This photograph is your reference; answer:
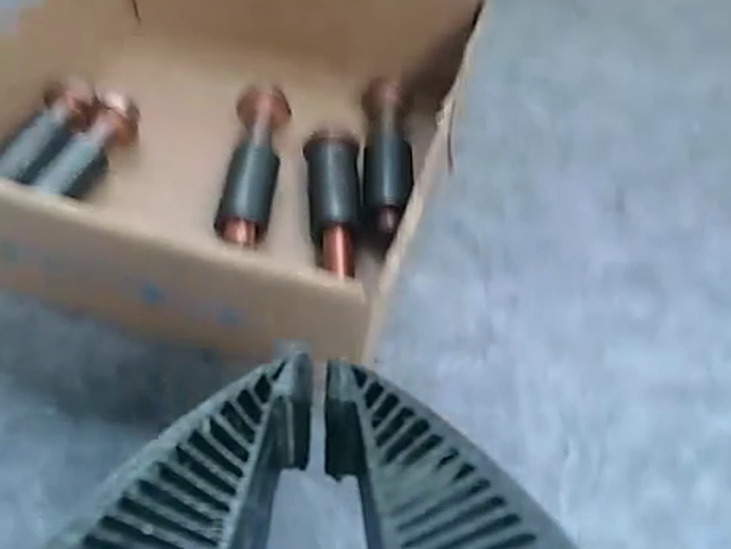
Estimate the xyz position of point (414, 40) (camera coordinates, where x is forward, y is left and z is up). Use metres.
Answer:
(0.284, -0.020, 0.094)

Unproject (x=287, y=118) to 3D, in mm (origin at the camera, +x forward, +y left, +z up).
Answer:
(283, 31, 62)

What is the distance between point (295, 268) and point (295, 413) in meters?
0.06

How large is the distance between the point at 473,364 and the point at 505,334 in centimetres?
1.6

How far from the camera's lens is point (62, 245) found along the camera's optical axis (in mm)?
197

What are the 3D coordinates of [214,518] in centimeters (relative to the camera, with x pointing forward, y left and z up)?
(8.9, 1.8, -3.0)

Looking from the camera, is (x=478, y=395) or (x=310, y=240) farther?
(x=310, y=240)

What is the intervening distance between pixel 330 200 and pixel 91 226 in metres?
0.08

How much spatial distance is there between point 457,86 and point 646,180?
0.10m

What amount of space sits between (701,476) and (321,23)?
0.21 m

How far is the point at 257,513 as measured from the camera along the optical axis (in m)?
0.10

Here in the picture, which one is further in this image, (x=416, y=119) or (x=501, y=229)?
(x=416, y=119)

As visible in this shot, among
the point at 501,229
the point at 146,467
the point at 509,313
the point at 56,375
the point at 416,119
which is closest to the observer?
the point at 146,467

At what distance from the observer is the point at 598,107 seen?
0.999 feet

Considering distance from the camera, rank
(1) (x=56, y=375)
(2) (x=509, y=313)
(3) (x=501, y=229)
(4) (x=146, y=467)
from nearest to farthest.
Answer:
(4) (x=146, y=467), (1) (x=56, y=375), (2) (x=509, y=313), (3) (x=501, y=229)

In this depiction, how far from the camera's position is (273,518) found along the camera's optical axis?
0.630 feet

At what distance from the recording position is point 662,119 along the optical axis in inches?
11.84

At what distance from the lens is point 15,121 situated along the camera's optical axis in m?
0.26

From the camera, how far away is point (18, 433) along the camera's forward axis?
0.20 meters

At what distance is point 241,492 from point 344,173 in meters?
0.17

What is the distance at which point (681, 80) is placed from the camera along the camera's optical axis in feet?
1.05

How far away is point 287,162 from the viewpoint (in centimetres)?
27.2

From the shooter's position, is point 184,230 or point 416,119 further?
point 416,119
